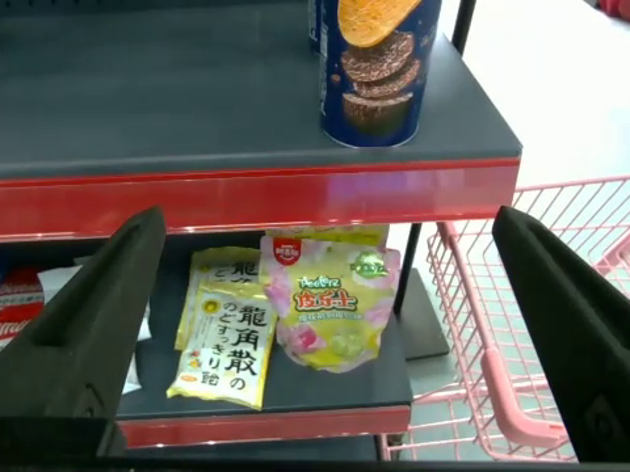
true distance the spot at [621, 316] to the pale floor near [584, 105] (m): 2.604
the pale floor near [584, 105] distance to camera (m): 2.241
est. distance the spot at [131, 165] to the spot at [343, 333] (m): 0.386
the spot at [131, 165]/the spot at [621, 316] farther from lens: spot at [131, 165]
which farther the spot at [549, 146] or the spot at [341, 265]: spot at [549, 146]
